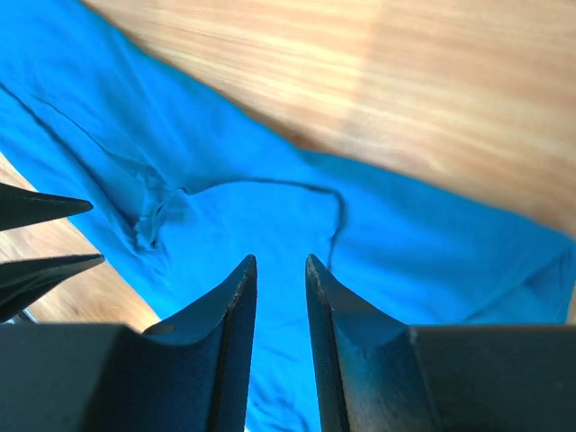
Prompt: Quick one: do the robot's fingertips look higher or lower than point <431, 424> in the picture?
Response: The robot's fingertips are higher in the picture.

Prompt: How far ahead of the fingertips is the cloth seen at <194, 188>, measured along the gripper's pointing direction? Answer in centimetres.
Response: Roughly 9.8 cm ahead of the tips.

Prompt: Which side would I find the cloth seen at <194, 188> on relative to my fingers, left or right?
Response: Left.

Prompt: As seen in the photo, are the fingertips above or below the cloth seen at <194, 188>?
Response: The fingertips appear below the cloth seen at <194, 188> in the photo.

